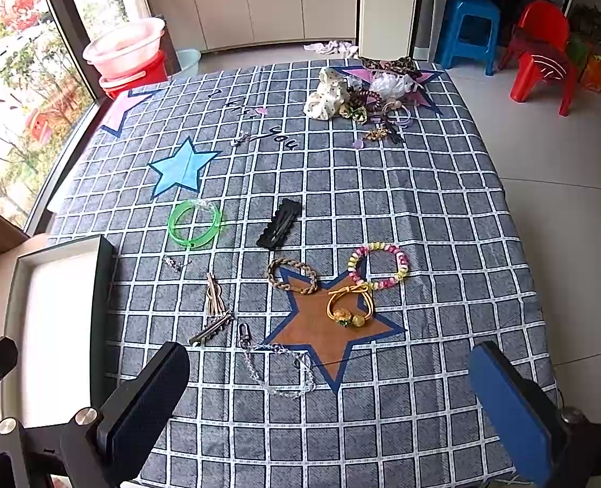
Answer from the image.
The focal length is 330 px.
**Question:** Estimate depth: the point at (x=76, y=142). Answer in inches. Roughly is fine.
**Answer:** About 48 inches.

**Question:** Estimate depth: the point at (x=545, y=97). Answer in inches. Roughly is fine.
**Answer:** About 55 inches.

**Question:** Estimate depth: the point at (x=367, y=35). Answer in inches. Roughly is fine.
**Answer:** About 57 inches.

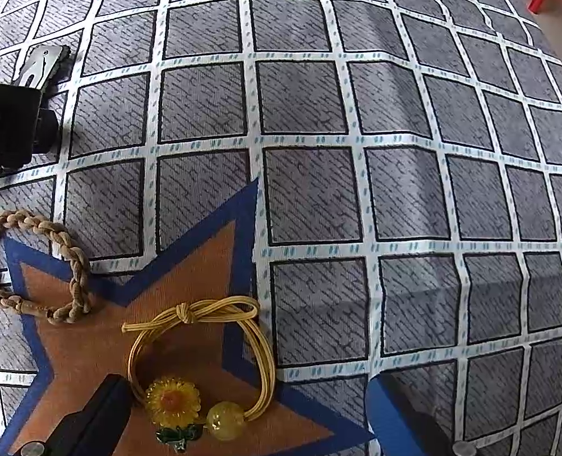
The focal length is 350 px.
**Question:** Estimate depth: the point at (x=11, y=48). Answer in inches. Roughly is fine.
**Answer:** About 5 inches.

**Question:** Estimate depth: the point at (x=379, y=336). Answer in inches. Roughly is fine.
**Answer:** About 5 inches.

**Question:** Estimate depth: the point at (x=202, y=227). Answer in inches. Roughly is fine.
**Answer:** About 5 inches.

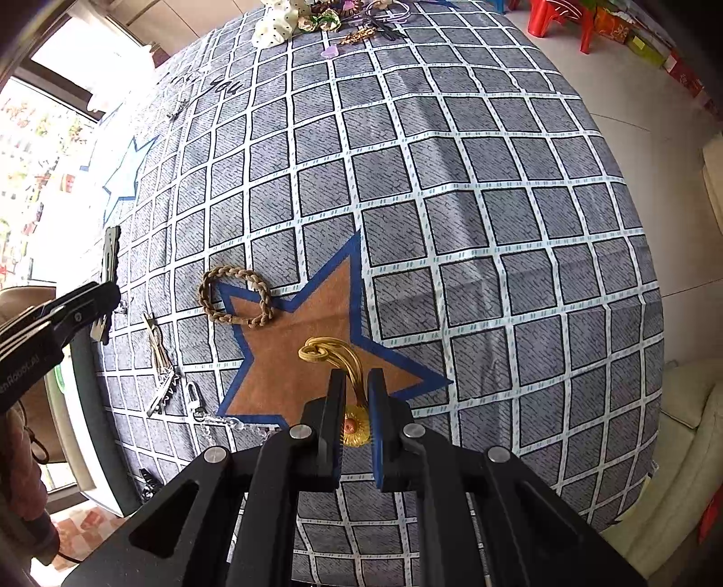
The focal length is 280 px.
**Question:** Estimate depth: the point at (x=429, y=318). Answer in inches. Roughly is fine.
**Answer:** About 6 inches.

**Question:** Estimate depth: the point at (x=371, y=330). Answer in inches. Roughly is fine.
**Answer:** About 6 inches.

**Question:** Estimate depth: the point at (x=473, y=309). Answer in inches. Roughly is fine.
**Answer:** About 6 inches.

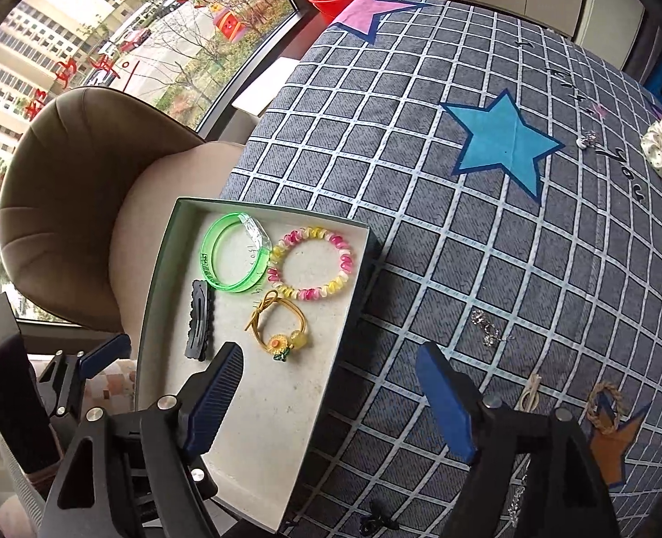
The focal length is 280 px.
**Question:** Estimate depth: the point at (x=261, y=381). Answer in inches. Roughly is fine.
**Answer:** About 9 inches.

**Question:** Estimate depth: the point at (x=470, y=134). Answer in inches. Roughly is fine.
**Answer:** About 8 inches.

**Question:** Estimate depth: the point at (x=390, y=147). Answer in inches. Roughly is fine.
**Answer:** About 9 inches.

